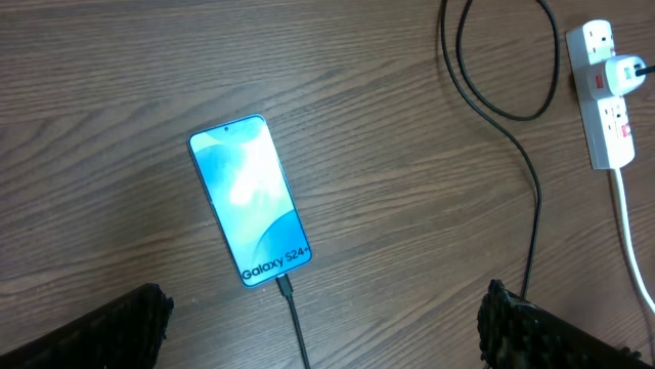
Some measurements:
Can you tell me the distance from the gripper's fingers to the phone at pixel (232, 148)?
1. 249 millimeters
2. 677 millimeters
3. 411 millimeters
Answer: 1.
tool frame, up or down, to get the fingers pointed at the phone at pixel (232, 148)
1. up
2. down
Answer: 2.
